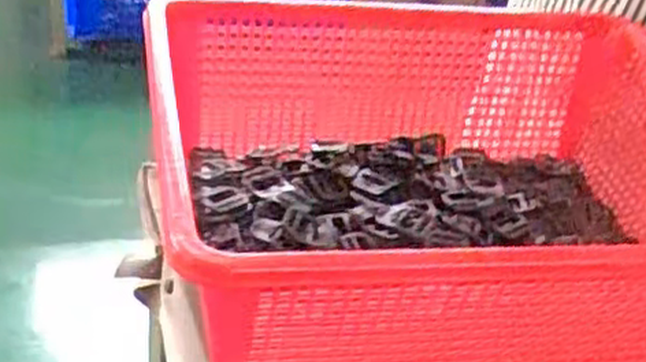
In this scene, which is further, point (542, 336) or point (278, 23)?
point (278, 23)

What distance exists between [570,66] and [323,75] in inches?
8.20

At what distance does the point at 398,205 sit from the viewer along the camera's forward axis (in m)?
0.621

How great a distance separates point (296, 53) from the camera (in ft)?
2.264

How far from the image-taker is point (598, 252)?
43.1 cm

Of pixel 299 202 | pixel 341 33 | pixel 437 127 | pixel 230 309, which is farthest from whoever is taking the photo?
pixel 437 127

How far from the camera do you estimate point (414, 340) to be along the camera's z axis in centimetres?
45.9

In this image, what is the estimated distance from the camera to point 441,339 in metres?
0.462

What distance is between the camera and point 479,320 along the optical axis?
1.490 feet

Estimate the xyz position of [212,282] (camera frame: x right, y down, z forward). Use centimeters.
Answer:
(-4.9, 4.5, 38.5)

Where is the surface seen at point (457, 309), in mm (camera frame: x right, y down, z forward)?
(68, 65, 443)

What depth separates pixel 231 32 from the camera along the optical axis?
2.198 feet

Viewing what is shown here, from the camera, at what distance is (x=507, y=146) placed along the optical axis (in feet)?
2.528

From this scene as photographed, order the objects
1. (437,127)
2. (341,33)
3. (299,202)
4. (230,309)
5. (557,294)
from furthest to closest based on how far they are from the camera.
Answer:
(437,127) → (341,33) → (299,202) → (557,294) → (230,309)

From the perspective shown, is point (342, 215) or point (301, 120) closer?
point (342, 215)

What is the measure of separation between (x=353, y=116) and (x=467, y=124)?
10.2 cm

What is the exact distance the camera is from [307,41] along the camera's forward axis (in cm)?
67.8

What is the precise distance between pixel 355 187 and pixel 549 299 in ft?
0.749

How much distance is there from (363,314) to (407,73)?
0.326 m

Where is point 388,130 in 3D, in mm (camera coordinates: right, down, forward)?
(56, -44, 760)

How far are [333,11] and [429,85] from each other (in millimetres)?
111

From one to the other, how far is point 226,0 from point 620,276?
14.05 inches

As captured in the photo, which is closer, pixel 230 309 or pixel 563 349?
pixel 230 309
